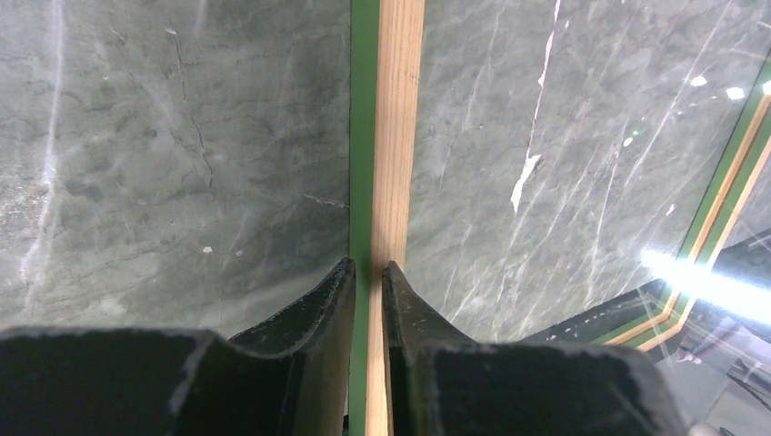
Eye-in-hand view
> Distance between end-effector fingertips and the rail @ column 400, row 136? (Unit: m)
0.05 meters.
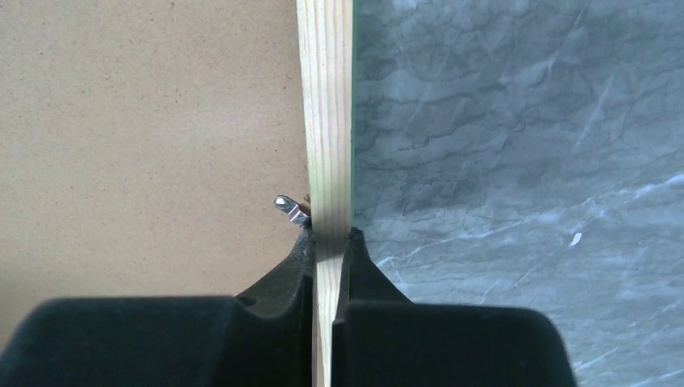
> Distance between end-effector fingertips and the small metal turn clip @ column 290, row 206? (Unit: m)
0.02 meters.
